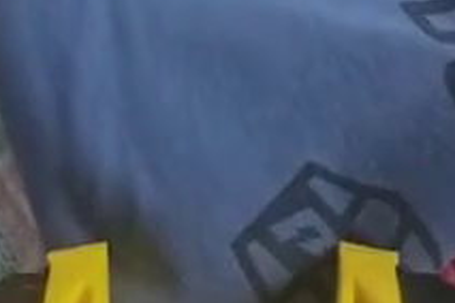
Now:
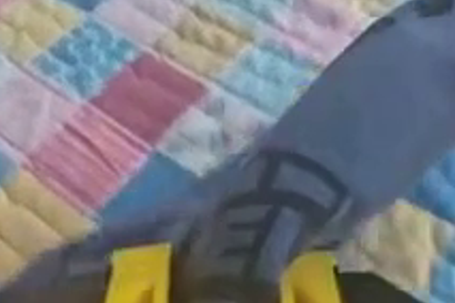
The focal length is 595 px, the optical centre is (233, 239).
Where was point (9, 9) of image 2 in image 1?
out of view
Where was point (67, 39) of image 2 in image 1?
out of view
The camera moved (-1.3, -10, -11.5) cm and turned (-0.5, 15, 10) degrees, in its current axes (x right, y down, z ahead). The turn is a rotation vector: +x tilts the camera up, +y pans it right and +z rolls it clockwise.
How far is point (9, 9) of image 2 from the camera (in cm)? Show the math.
Match in image 1: out of view, so can't triangulate
Depth: about 51.8 cm
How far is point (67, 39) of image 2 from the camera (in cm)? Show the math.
Match in image 1: out of view, so can't triangulate
Depth: about 50.1 cm
